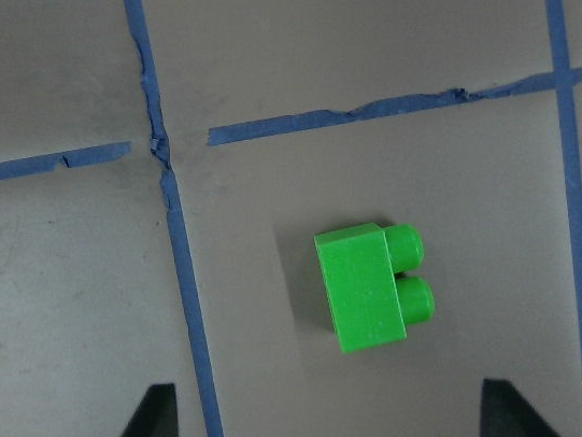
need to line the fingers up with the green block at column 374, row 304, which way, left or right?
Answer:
Relative to the end effector, the green block at column 374, row 304 falls on the right.
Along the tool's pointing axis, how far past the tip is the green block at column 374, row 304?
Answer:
The approach depth from the fingertips to the green block at column 374, row 304 is about 0.114 metres.
